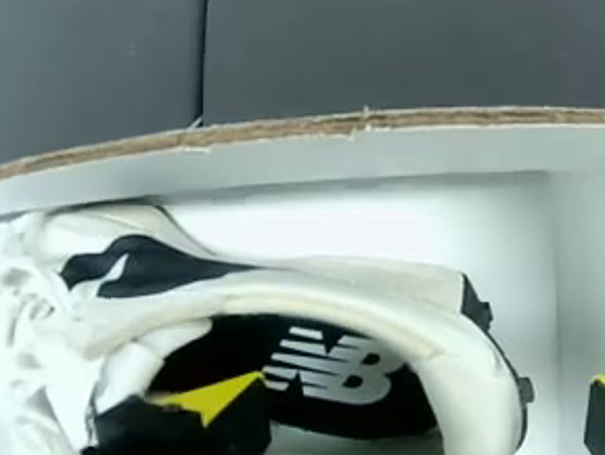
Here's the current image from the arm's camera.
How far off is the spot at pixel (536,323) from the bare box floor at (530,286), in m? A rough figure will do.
0.02 metres.
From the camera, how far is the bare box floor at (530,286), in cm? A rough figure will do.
18 centimetres.
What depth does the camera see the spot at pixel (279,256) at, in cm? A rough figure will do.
21 centimetres.
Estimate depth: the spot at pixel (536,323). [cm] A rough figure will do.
18 centimetres.
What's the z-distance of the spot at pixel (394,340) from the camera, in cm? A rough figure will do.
11 centimetres.
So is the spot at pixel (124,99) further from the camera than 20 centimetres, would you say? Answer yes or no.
Yes.
